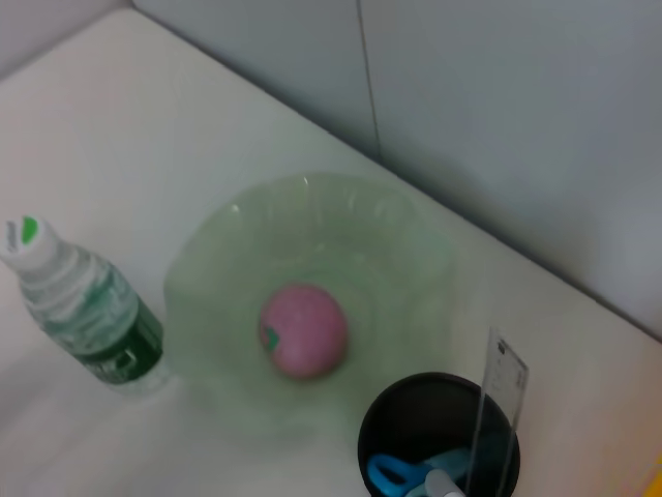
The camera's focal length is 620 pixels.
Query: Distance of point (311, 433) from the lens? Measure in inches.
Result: 17.4
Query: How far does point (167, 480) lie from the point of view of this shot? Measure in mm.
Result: 437
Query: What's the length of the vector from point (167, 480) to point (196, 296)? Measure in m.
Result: 0.131
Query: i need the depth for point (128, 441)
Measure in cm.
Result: 45.8
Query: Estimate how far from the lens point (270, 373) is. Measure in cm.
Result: 46.8
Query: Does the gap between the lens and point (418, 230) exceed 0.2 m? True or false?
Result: True.
